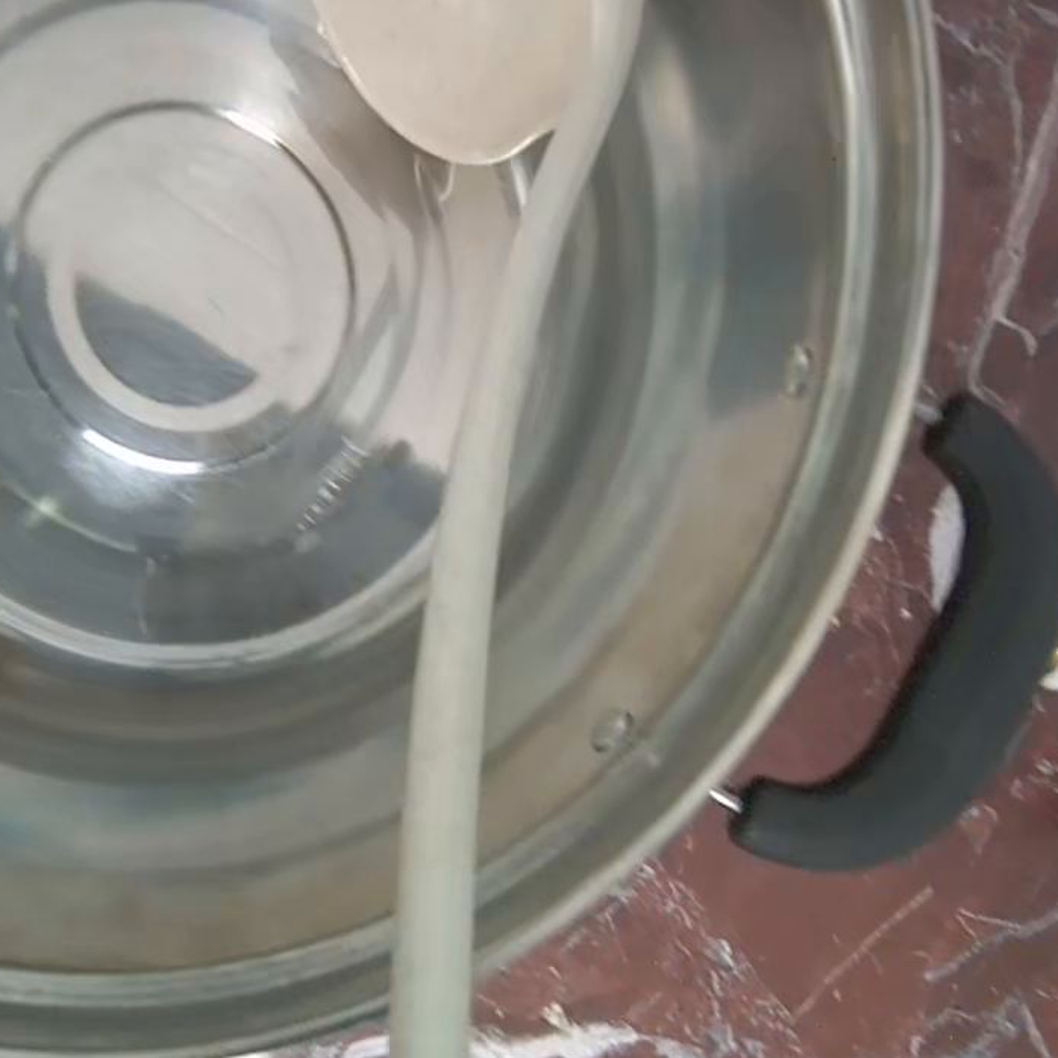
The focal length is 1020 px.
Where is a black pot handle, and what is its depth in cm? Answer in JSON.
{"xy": [851, 822], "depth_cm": 18.1}
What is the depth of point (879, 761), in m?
0.18
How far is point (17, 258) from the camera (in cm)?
25.8
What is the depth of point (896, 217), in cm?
17.7
